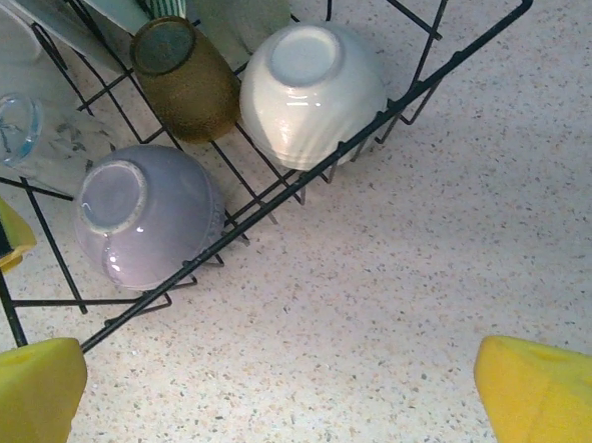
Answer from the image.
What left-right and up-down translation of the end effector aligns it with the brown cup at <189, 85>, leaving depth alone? 0.060m left and 0.031m up.
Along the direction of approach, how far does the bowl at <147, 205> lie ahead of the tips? 0.161m along the approach axis.
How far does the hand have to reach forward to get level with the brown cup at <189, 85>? I'd say 0.216m.
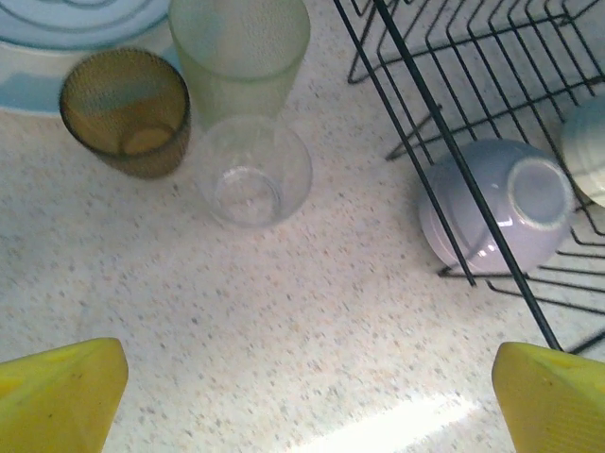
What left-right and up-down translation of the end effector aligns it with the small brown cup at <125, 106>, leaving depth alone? 0.136m left and 0.029m up.
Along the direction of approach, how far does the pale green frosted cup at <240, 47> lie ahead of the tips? 0.157m along the approach axis.
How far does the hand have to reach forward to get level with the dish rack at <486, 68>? I'd say 0.342m.
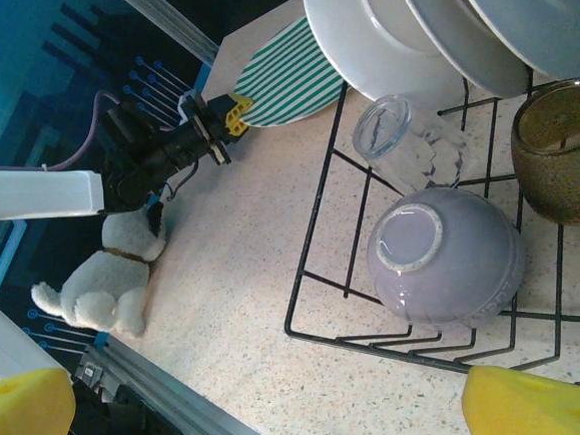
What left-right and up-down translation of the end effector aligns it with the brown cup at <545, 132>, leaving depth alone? 0.182m right and 0.024m up.
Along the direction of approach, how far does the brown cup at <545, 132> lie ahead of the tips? 0.189m along the approach axis.
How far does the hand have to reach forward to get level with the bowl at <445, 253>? I'd say 0.162m.
